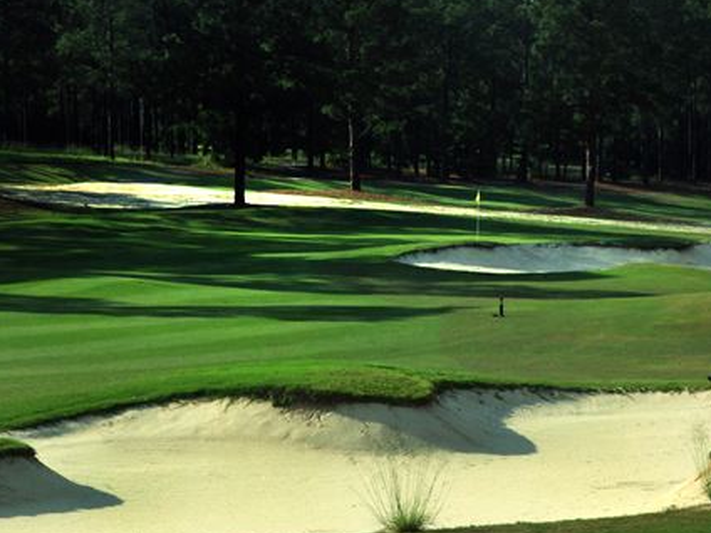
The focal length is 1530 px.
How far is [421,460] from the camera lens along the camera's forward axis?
20.9 meters

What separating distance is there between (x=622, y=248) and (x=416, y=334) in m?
26.3

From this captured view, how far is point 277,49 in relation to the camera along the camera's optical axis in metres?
76.8

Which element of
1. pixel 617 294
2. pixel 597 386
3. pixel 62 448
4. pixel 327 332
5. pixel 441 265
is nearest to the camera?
pixel 62 448

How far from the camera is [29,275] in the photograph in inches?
1977

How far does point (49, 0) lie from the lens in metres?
77.9

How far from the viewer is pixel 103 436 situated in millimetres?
21615

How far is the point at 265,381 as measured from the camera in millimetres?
22899

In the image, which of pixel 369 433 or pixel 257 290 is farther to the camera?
pixel 257 290

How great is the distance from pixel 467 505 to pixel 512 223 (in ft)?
179

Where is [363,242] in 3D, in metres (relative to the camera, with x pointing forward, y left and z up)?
(58.85, -0.30, 0.93)

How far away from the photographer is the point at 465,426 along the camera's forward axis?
22350 mm

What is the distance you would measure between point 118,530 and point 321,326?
17662mm

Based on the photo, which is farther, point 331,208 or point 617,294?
point 331,208

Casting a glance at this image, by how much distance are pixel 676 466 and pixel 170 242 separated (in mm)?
41575

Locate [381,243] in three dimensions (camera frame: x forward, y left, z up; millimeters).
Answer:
(57122, -980, 844)

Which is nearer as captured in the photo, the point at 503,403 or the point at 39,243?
the point at 503,403

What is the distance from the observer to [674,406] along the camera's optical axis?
2371 cm

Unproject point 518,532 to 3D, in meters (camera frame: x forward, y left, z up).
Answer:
(13.78, -1.48, -2.40)

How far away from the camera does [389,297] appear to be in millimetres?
41736

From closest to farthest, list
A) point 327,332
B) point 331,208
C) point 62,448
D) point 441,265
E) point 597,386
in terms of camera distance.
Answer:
point 62,448, point 597,386, point 327,332, point 441,265, point 331,208

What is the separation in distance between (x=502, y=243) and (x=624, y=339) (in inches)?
952

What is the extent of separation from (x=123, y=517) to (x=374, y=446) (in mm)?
4465
